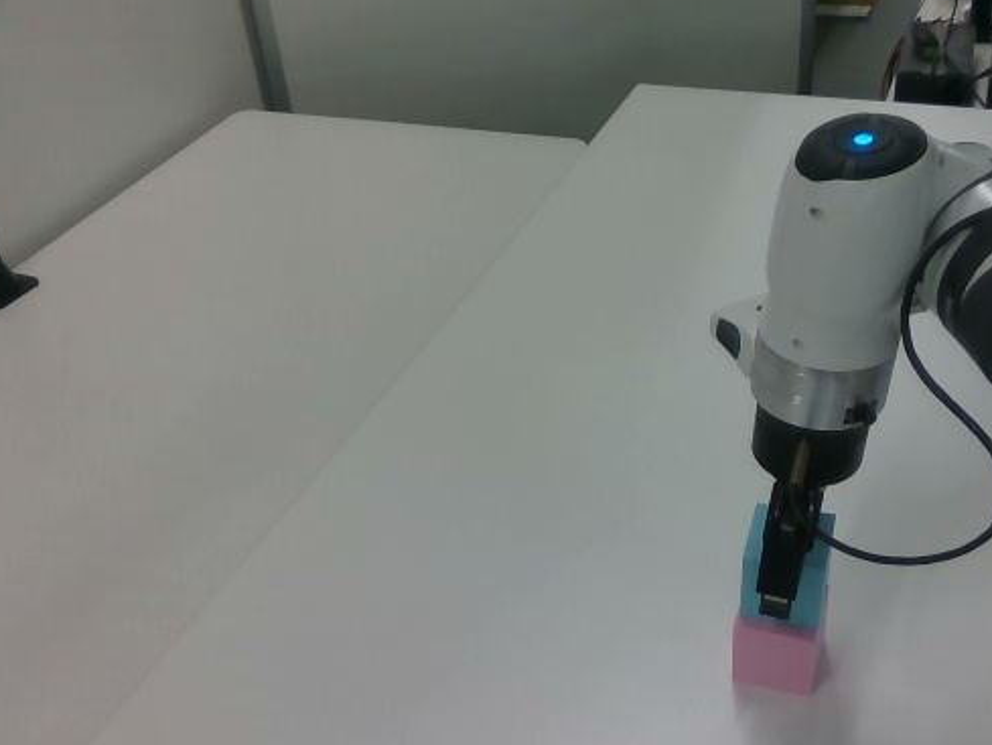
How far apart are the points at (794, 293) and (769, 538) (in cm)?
17.2
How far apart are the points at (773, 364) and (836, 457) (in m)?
0.082
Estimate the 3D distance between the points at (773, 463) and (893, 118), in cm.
23.2
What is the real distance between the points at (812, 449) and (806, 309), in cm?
10.9
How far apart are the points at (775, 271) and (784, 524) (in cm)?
17.4
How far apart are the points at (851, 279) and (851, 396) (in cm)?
8.7
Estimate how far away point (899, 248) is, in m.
0.689
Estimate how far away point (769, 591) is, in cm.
82.5
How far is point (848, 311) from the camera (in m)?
0.708
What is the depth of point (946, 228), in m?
0.712
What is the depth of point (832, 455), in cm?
78.9
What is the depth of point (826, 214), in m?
0.678
